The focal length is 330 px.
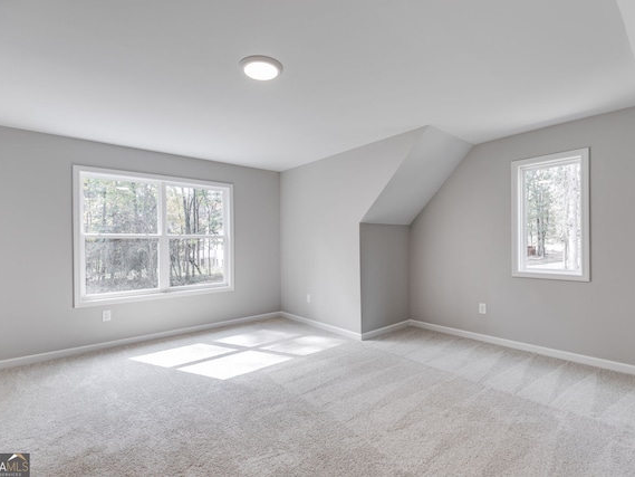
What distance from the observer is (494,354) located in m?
3.46

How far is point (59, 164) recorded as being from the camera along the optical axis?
347 cm

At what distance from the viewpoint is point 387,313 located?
14.4 feet

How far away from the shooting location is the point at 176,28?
177 centimetres

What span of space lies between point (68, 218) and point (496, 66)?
4.24 meters

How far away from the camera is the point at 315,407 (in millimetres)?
2424

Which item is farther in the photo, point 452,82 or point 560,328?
point 560,328

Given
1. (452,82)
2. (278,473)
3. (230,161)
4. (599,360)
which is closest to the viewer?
(278,473)

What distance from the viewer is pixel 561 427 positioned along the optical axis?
6.99 ft

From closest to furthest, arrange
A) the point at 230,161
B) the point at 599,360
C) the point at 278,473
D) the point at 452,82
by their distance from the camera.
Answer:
the point at 278,473, the point at 452,82, the point at 599,360, the point at 230,161

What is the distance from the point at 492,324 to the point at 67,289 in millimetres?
4801

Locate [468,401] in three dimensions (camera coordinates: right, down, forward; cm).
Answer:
(115, 124, 249)

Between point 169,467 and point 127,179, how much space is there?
3303mm

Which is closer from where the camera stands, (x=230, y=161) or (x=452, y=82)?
(x=452, y=82)

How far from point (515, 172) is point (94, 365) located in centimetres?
486

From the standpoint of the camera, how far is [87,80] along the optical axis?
2323 mm

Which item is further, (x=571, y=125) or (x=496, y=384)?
(x=571, y=125)

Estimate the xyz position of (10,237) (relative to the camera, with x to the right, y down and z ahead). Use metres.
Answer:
(-3.04, -0.01, 3.21)

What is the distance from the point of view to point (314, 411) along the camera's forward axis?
2359 millimetres

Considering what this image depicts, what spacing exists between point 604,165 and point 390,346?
109 inches

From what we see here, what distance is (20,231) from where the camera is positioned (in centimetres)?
326

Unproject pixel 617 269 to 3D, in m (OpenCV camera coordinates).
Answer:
(2.74, 0.29, 2.99)

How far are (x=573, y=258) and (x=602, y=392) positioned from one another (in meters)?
1.32
